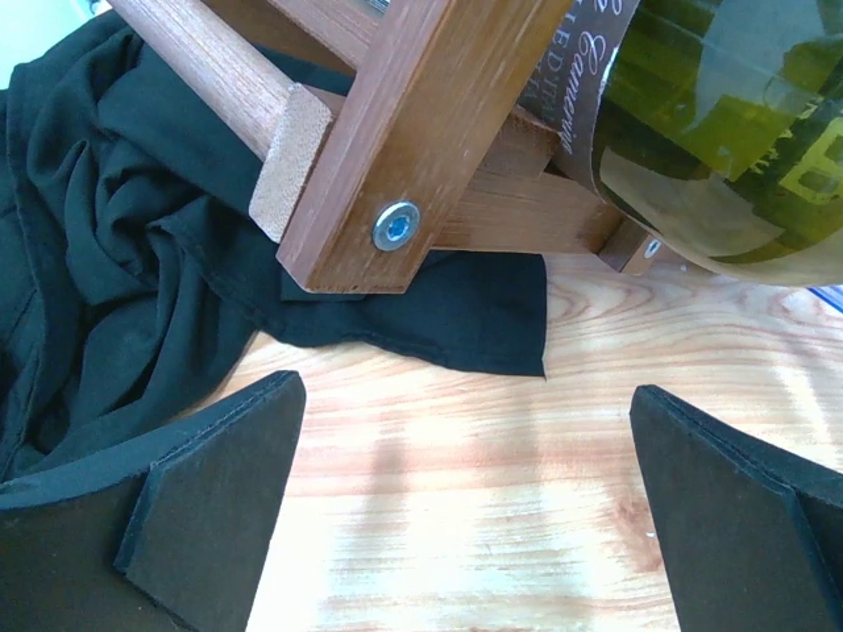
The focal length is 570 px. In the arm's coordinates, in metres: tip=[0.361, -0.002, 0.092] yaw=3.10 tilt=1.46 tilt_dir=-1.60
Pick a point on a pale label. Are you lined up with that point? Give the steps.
Pale label: pixel (573, 71)
Where the gripper would land if lowered straight down: (467, 392)
Gap right in the picture ~ 0.025 m
Gap up in the picture ~ 0.024 m
Picture right, in the arm's axes = (cos(yaw), sin(yaw)) = (cos(3.10), sin(3.10)) = (-0.999, 0.042)
Picture up, in the arm's axes = (-sin(yaw), cos(yaw)) = (-0.042, -0.999)
Move = gap right * picture right + gap up * picture up = 0.025 * (-0.999, 0.042) + 0.024 * (-0.042, -0.999) = (-0.026, -0.023) m
New position = tip + move = (0.361, -0.002) + (-0.026, -0.023) = (0.335, -0.025) m
Distance to move = sqrt((-0.026)**2 + (-0.023)**2) = 0.035 m
Lined up (within 0.02 m)? 0.035 >= 0.02, so no
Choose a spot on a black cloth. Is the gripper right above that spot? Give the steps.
Black cloth: pixel (96, 282)
Where the gripper would land if lowered straight down: (467, 392)
Gap right in the picture ~ -0.158 m
Gap up in the picture ~ 0.071 m
Picture right, in the arm's axes = (cos(yaw), sin(yaw)) = (cos(3.10), sin(3.10)) = (-0.999, 0.042)
Picture up, in the arm's axes = (-sin(yaw), cos(yaw)) = (-0.042, -0.999)
Move = gap right * picture right + gap up * picture up = -0.158 * (-0.999, 0.042) + 0.071 * (-0.042, -0.999) = (0.155, -0.078) m
New position = tip + move = (0.361, -0.002) + (0.155, -0.078) = (0.516, -0.080) m
Distance to move = sqrt(0.155**2 + (-0.078)**2) = 0.174 m
Lined up (within 0.02 m)? 0.174 >= 0.02, so no
